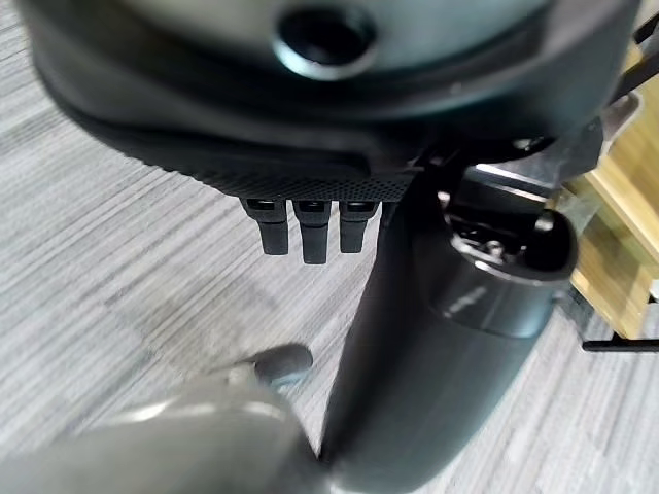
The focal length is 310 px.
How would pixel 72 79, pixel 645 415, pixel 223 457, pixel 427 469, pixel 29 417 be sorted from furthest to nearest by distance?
1. pixel 645 415
2. pixel 29 417
3. pixel 223 457
4. pixel 427 469
5. pixel 72 79

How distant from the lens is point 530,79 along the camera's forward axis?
4.3 cm

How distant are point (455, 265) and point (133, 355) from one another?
0.56m

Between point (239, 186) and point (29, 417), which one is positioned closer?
point (239, 186)

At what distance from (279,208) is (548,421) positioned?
863 millimetres

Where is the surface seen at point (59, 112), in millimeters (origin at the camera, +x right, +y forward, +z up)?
(-476, 514, 246)

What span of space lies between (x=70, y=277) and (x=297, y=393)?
396 millimetres

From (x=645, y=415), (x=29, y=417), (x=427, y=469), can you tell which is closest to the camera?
(x=427, y=469)

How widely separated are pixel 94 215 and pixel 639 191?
38.52 inches

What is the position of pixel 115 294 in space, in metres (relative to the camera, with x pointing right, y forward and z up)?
(-0.353, 0.482, -0.054)

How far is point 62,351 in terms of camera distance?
446 millimetres

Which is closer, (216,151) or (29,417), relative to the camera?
(216,151)

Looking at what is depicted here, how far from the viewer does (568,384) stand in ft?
2.49

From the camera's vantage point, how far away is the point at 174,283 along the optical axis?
510 millimetres

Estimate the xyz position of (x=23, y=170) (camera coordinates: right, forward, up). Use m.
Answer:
(-0.502, 0.480, 0.140)

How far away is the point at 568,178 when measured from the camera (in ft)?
0.19

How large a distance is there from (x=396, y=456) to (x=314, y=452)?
0.04 metres

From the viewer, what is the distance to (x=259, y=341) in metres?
0.53

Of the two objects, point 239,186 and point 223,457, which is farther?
point 223,457

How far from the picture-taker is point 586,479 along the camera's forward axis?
70.9 centimetres

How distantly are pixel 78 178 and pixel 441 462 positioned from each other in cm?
64.9

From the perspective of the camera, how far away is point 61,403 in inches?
17.01

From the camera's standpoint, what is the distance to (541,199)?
2.25 inches
